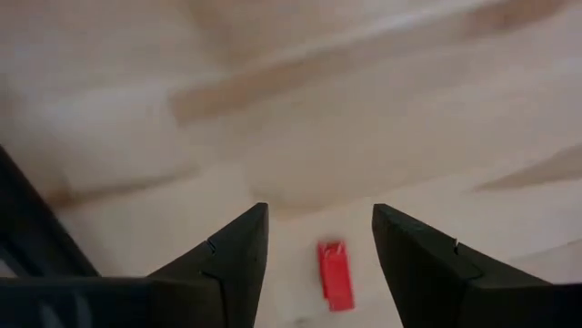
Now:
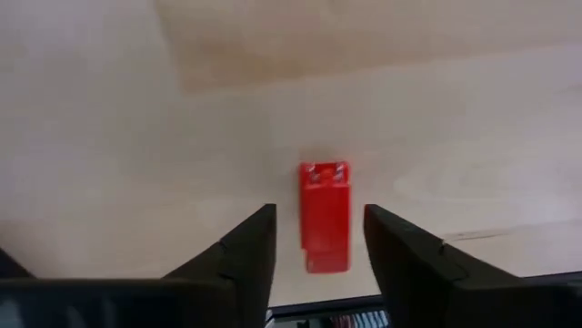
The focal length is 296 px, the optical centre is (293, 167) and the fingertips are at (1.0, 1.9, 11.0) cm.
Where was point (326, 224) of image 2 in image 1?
[337, 280]
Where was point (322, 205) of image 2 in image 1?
[333, 268]
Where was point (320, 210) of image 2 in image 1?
[332, 271]
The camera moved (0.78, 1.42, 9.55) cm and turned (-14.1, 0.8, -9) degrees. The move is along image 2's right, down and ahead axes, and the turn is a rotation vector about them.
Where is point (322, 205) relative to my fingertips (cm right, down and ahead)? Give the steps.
In image 1: (333, 268)
Lens distortion: small
With the camera's turn undone = (333, 268) rotated by (14.1, -0.8, 9) degrees = (317, 196)
Shift in y = 196 - 205 = -9 px, too small to triangulate
Estimated depth: about 11.7 cm
Right of the camera = (x - centre x) * depth / focal length = (322 - 293) * 11.7 / 296 = 1.1 cm
Down from the camera = (y - centre y) * depth / focal length = (205 - 167) * 11.7 / 296 = 1.5 cm
Offset = (right, down, depth) - fingertips = (1.1, 1.5, 11.7) - (1.0, 1.9, 11.0) = (0.1, -0.4, 0.7) cm
Would closing now pinch that exact spot? maybe
